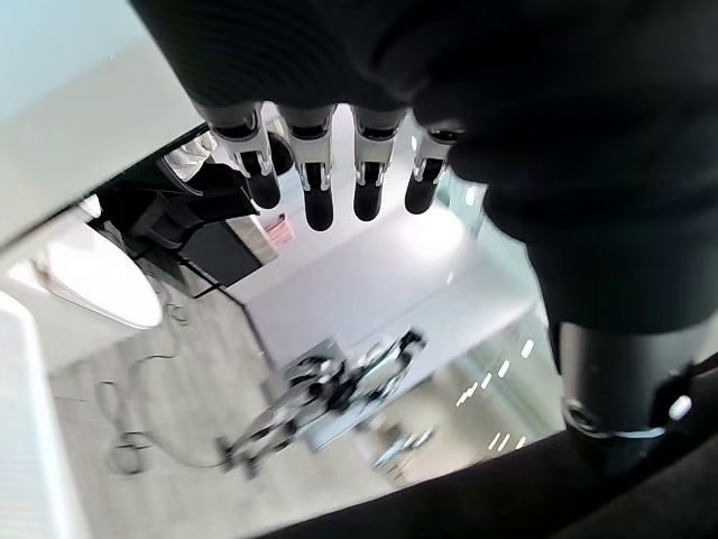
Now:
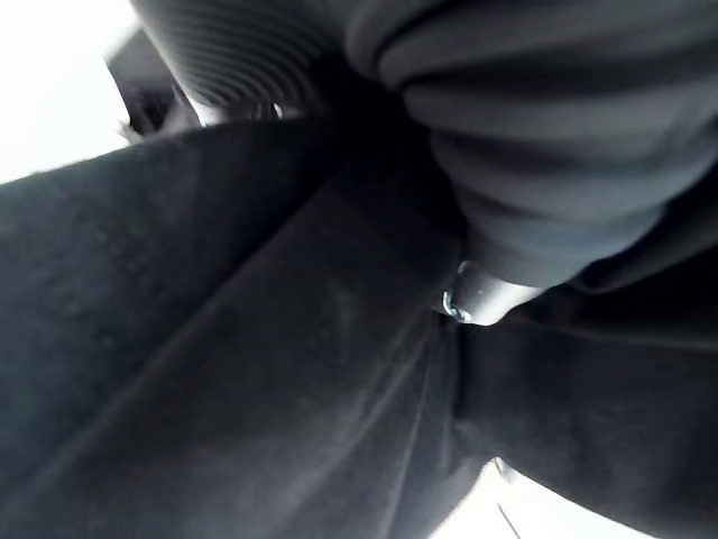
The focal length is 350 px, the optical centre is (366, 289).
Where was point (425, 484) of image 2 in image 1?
out of view
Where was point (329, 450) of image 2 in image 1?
out of view
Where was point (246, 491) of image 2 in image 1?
out of view
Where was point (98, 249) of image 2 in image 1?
out of view
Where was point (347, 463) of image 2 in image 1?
out of view
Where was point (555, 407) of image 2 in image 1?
out of view
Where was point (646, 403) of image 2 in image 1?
out of view
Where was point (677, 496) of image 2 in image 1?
out of view
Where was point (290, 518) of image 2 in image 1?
out of view
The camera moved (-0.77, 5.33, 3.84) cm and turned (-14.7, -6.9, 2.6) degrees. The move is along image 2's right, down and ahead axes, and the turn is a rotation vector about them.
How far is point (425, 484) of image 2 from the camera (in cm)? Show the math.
Match in image 1: out of view, so can't triangulate
Depth by eye: about 11.9 cm
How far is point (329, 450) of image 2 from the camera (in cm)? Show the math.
Match in image 1: out of view, so can't triangulate
Depth by eye: about 6.8 cm
